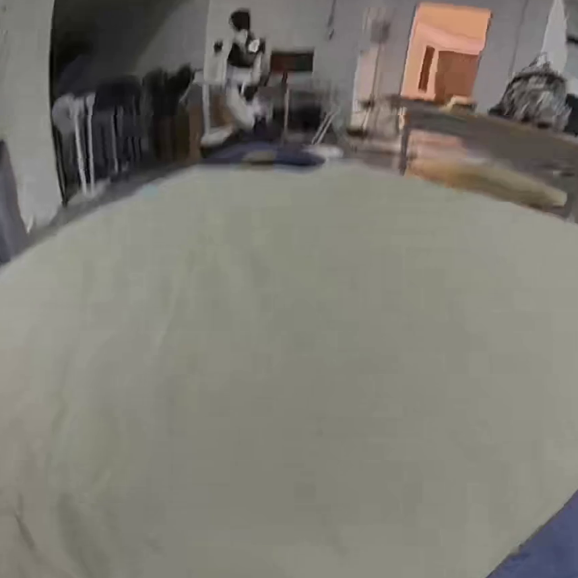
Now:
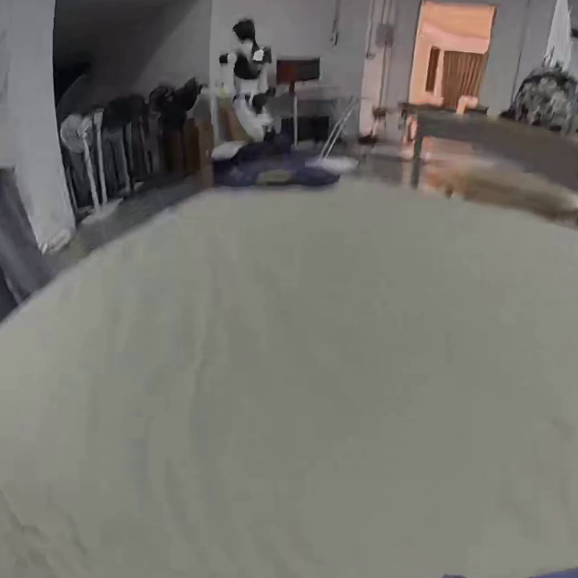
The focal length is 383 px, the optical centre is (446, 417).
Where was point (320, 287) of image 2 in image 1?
[302, 256]
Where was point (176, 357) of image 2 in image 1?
[152, 316]
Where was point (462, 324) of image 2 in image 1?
[443, 295]
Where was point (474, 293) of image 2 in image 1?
[456, 269]
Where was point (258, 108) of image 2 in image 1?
[249, 97]
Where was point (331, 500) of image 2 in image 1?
[300, 453]
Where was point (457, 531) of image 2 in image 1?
[432, 489]
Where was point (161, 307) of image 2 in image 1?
[141, 271]
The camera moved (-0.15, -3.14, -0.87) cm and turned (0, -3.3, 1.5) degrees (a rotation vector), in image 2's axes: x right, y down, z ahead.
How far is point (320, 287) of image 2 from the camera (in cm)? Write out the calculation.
In image 1: (302, 256)
Lens distortion: too large to triangulate
Estimated depth ≈ 42.7 cm
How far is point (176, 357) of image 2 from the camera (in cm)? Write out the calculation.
In image 1: (152, 316)
Lens distortion: too large to triangulate
Estimated depth ≈ 31.8 cm
